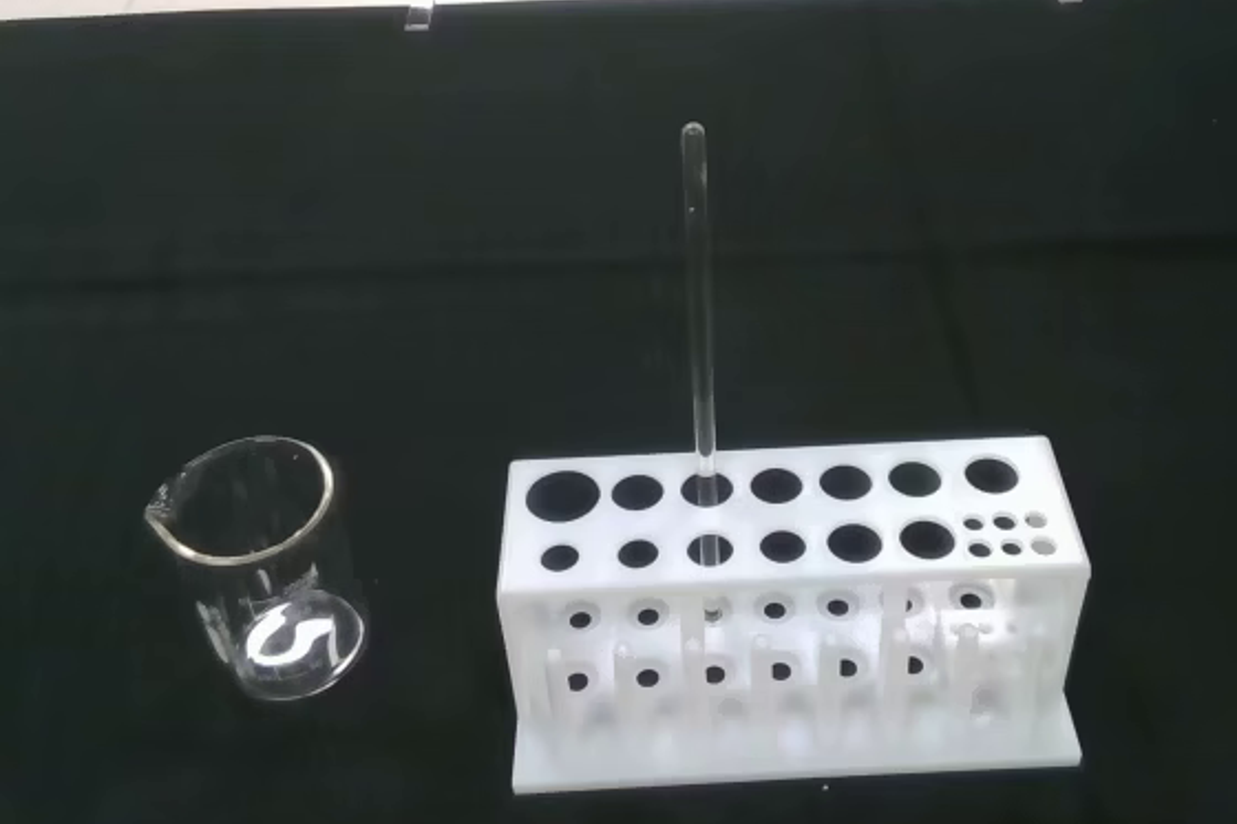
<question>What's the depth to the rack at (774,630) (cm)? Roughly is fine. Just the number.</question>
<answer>56</answer>
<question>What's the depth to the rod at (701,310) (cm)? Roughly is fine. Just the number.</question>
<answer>51</answer>
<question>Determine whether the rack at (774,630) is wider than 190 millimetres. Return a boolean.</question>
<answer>false</answer>
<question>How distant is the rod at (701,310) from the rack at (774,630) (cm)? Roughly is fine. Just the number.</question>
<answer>15</answer>
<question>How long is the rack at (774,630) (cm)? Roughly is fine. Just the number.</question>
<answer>23</answer>
